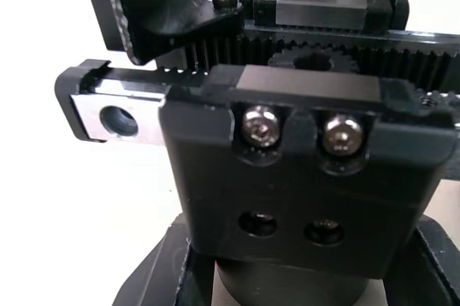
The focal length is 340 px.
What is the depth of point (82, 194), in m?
0.116
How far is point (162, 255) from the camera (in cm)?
6.7
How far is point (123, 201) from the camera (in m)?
0.114
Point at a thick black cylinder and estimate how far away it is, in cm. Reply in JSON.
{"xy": [286, 295], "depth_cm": 7.5}
